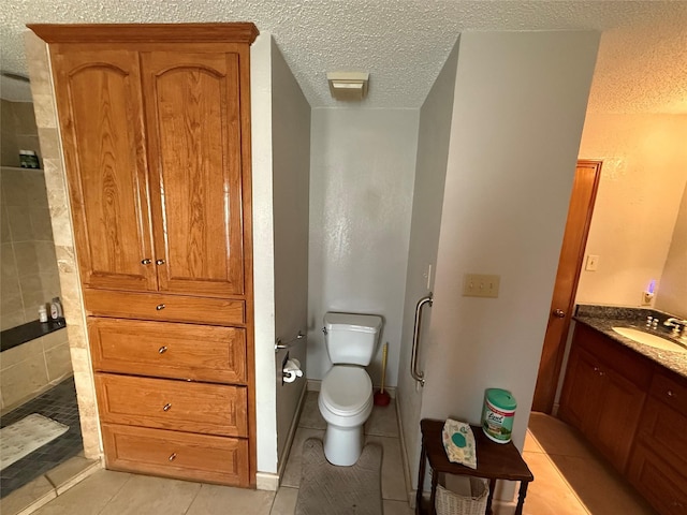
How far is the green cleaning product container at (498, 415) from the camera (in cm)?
129.1
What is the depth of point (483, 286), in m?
1.25
